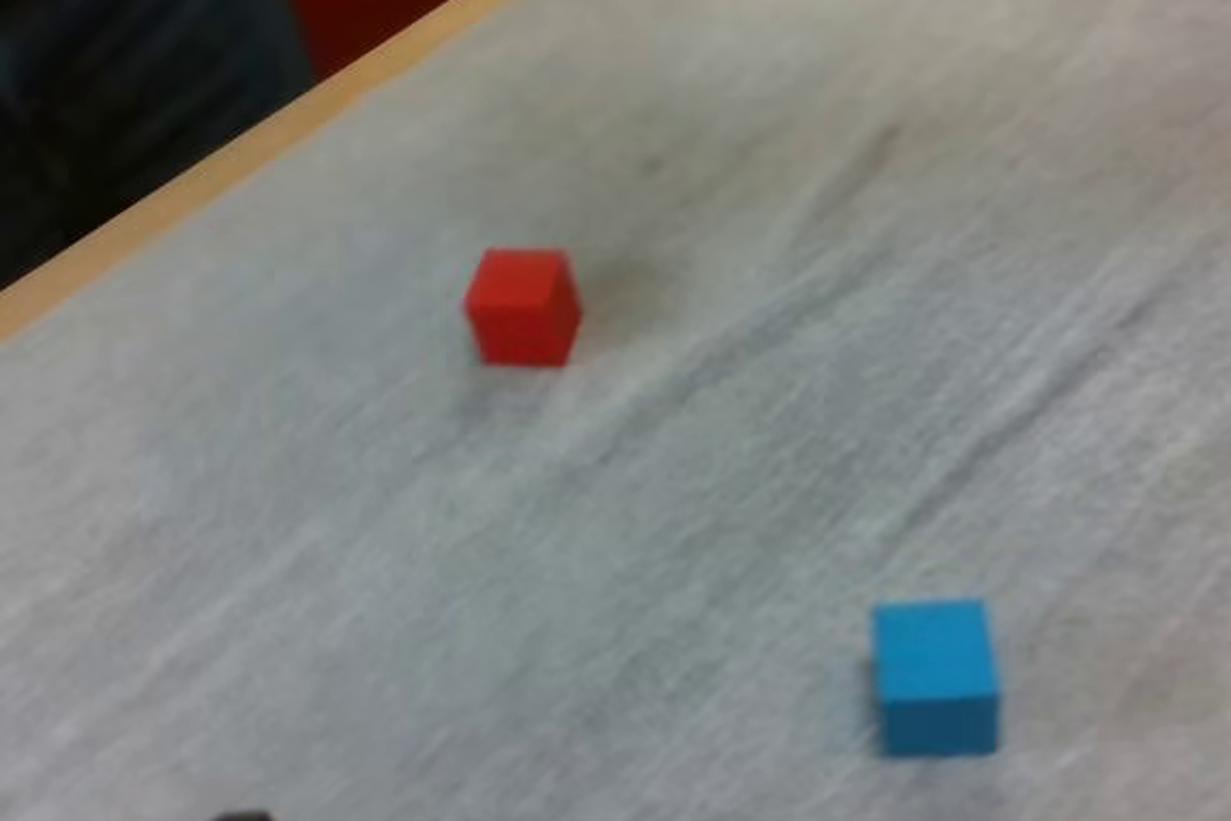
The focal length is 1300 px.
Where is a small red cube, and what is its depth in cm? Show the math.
Pixel: (522, 296)
Edges: (523, 249), (523, 365)
Size in pixels = 365 − 249 = 116 px
True size ≈ 5.1 cm
Distance from the camera = focal length × true size / size in pixels = 1300 × 5.1 / 116 = 57.2 cm
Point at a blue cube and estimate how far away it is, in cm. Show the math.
Pixel: (931, 650)
Edges: (932, 602), (942, 754)
Size in pixels = √((942 − 932)² + (754 − 602)²) = 152 px
True size ≈ 4.9 cm
Distance from the camera = focal length × true size / size in pixels = 1300 × 4.9 / 152 = 41.9 cm
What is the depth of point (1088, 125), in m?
0.603
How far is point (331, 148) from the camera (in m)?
0.714
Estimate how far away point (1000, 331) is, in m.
0.537
